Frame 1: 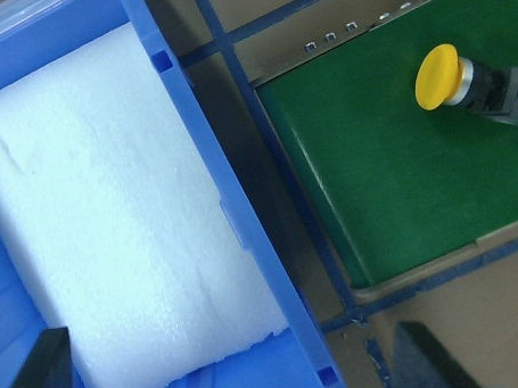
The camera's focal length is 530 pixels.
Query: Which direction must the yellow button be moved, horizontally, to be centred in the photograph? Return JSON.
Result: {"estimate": "left"}
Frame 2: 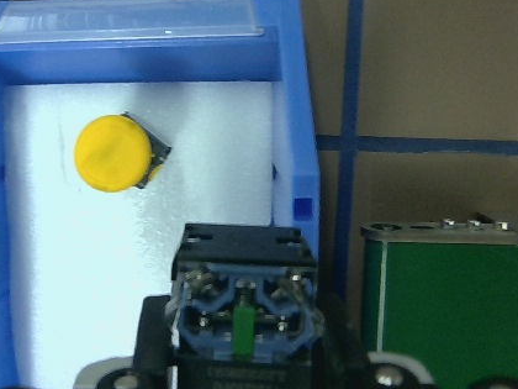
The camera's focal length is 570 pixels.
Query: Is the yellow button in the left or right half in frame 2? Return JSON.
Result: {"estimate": "left"}
